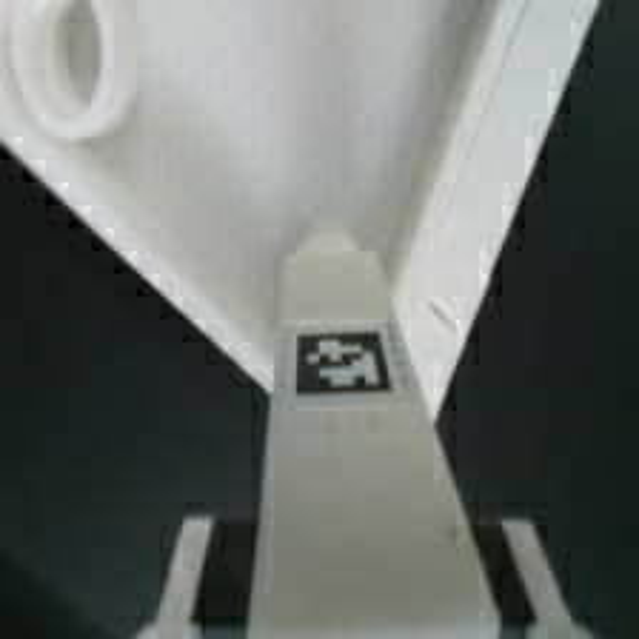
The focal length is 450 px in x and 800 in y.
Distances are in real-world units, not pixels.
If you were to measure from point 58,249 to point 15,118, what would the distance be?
0.041 m

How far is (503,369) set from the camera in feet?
0.647

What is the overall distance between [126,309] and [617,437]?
217 millimetres

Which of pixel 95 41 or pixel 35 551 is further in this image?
pixel 35 551

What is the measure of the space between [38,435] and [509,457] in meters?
0.206

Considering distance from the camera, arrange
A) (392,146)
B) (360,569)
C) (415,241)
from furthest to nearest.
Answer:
(392,146) → (415,241) → (360,569)

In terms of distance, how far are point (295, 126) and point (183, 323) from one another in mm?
66

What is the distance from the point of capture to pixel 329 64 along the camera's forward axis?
0.176 meters

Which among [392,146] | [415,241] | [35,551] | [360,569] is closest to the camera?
[360,569]

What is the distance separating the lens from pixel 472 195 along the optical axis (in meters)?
0.159

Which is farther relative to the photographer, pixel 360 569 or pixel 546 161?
pixel 546 161

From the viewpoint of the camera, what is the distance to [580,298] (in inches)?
7.64

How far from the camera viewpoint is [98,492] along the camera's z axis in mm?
198

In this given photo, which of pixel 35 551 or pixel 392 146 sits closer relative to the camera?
pixel 392 146

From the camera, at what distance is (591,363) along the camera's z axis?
19.8 cm

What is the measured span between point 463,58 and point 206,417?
0.134 meters

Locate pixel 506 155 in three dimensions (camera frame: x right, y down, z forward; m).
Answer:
(0.063, -0.031, 0.157)

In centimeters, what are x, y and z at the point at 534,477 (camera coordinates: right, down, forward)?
(9.5, 4.2, 20.5)

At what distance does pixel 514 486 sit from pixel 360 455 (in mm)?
154

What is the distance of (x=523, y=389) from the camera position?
199 millimetres

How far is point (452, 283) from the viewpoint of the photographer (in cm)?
16.3

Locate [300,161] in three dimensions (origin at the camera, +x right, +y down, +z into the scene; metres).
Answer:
(-0.009, -0.035, 0.180)

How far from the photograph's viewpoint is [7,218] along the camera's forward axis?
181 millimetres
